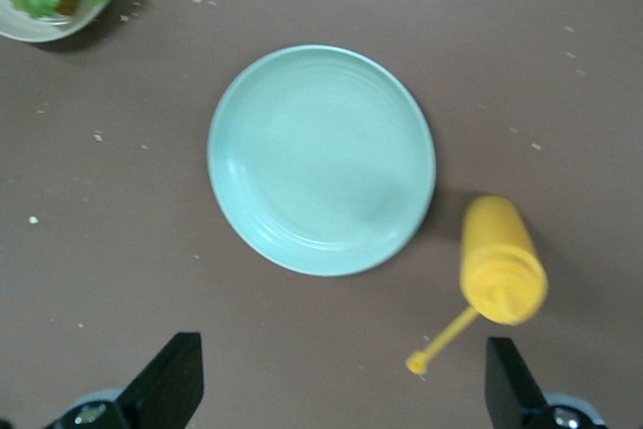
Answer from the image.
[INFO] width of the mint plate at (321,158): 20 cm
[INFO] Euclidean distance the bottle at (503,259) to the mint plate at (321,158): 21 cm
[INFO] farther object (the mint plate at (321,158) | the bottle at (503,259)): The mint plate
